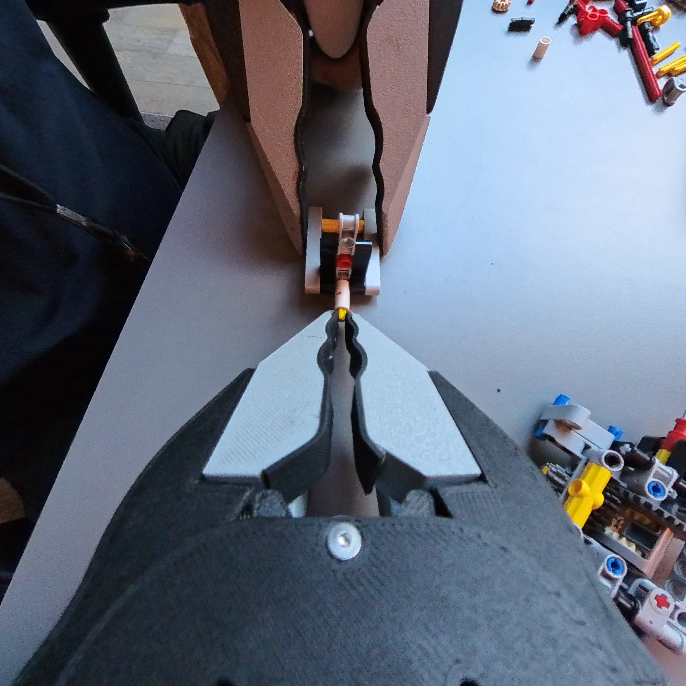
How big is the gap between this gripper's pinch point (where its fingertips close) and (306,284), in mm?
25

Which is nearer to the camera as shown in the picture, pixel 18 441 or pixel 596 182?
pixel 596 182

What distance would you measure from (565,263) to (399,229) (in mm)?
94

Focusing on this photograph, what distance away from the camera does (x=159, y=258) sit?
0.175 meters

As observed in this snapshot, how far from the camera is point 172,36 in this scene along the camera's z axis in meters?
1.270

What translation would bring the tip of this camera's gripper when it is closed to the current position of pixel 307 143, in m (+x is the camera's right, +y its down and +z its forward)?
(-0.023, -0.120, 0.040)

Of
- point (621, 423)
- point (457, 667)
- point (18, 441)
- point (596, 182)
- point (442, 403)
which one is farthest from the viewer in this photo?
point (18, 441)

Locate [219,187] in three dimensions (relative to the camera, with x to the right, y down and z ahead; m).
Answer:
(-0.080, -0.101, 0.187)

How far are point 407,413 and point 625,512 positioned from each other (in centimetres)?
11.1

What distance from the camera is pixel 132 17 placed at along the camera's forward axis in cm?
132.2

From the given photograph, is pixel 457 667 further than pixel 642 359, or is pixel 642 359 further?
pixel 642 359

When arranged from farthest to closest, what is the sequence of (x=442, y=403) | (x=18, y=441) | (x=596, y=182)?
(x=18, y=441), (x=596, y=182), (x=442, y=403)

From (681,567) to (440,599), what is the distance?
143 mm

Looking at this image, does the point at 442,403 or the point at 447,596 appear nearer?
the point at 447,596

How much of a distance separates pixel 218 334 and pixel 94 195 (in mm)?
151

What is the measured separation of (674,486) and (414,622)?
0.447 ft

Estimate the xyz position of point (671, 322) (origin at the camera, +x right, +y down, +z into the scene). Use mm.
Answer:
(171, -11, 149)

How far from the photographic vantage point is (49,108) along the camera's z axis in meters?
0.182

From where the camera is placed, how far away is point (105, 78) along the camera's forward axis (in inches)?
14.27

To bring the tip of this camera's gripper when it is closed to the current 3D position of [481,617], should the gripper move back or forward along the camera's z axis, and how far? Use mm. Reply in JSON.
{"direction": "back", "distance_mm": 111}

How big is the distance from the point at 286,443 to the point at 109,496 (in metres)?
0.131

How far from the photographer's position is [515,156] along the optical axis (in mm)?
182

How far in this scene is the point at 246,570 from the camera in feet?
0.151

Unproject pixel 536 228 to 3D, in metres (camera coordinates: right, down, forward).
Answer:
(0.113, -0.067, 0.168)

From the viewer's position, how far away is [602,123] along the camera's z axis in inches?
7.28

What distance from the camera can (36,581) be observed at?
132mm

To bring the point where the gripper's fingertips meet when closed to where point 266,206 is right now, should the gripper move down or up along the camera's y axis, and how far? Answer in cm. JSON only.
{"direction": "up", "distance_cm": 7.2}
